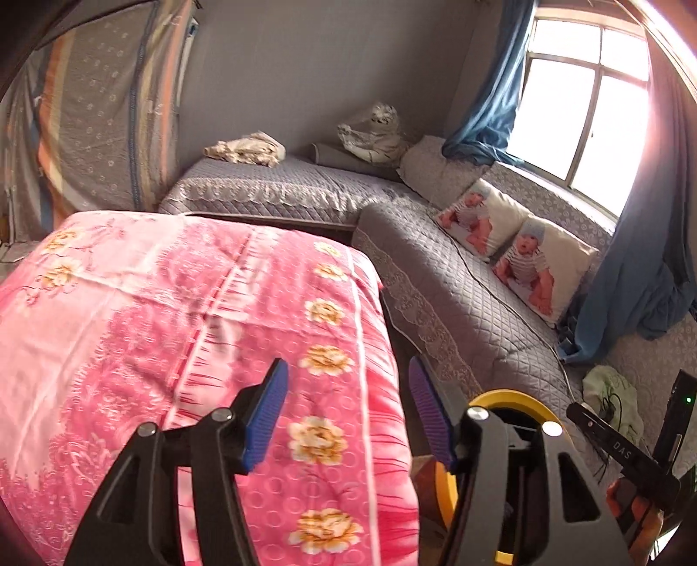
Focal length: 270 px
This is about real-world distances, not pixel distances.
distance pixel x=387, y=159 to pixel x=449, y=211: 37 inches
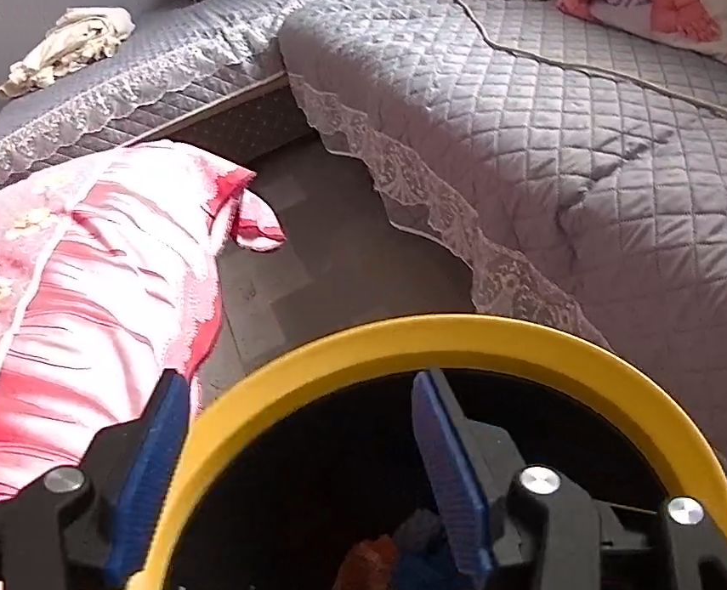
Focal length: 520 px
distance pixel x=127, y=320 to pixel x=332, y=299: 28 inches
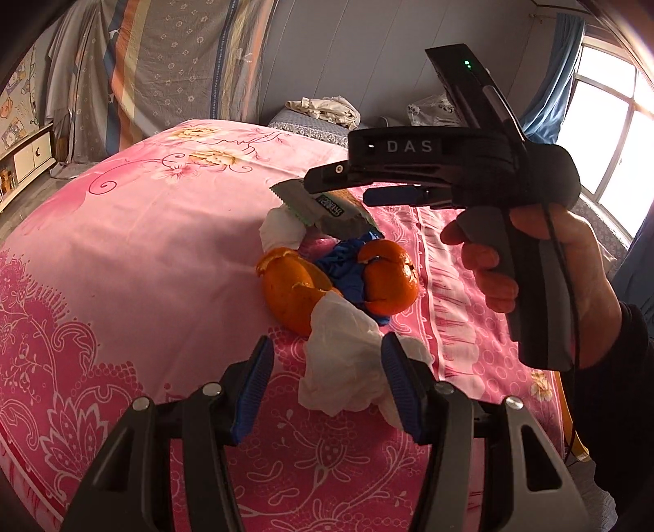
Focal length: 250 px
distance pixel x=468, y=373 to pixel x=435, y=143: 7 inches
